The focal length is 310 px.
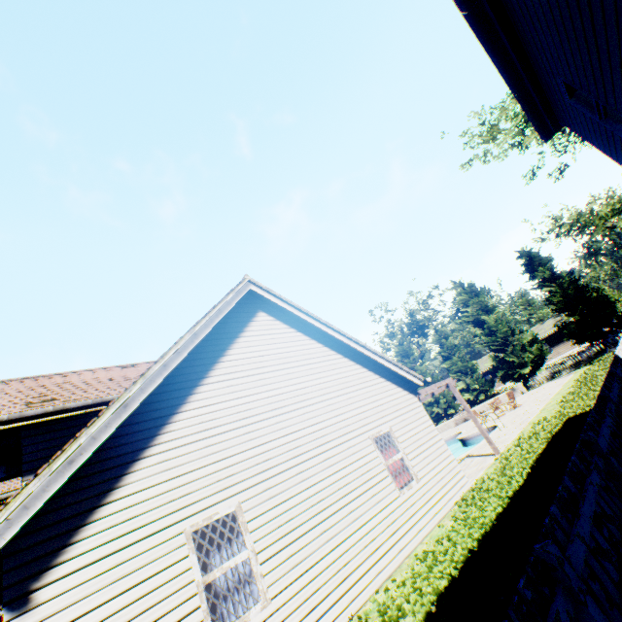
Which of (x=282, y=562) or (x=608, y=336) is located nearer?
(x=282, y=562)

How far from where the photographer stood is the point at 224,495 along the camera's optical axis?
18.7 feet

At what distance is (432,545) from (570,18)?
916 centimetres

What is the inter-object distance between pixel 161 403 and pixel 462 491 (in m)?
8.72

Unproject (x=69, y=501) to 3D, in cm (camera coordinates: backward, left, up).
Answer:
(-454, 352, -278)

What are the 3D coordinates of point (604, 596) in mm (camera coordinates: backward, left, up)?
(-2311, -2184, -2119)

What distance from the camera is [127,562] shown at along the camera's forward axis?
176 inches

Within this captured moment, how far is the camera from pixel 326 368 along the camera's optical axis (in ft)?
30.2

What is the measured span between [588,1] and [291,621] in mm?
9068

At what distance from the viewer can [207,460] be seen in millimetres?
5898

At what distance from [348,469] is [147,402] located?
4.78 metres

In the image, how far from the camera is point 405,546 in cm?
705

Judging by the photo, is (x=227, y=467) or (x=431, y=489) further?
(x=431, y=489)

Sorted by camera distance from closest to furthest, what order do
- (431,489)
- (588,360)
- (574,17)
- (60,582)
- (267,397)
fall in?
(574,17) → (60,582) → (267,397) → (431,489) → (588,360)

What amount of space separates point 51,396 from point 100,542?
3329 millimetres

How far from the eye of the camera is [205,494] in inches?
218

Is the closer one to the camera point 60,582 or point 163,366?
point 60,582

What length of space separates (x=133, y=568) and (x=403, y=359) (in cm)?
3936

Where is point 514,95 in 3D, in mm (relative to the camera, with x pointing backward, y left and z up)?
(-6402, -4192, 4432)

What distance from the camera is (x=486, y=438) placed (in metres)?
12.0

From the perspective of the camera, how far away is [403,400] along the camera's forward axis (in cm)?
1030

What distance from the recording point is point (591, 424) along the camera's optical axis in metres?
4.57

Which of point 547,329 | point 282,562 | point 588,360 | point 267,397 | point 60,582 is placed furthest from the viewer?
point 547,329
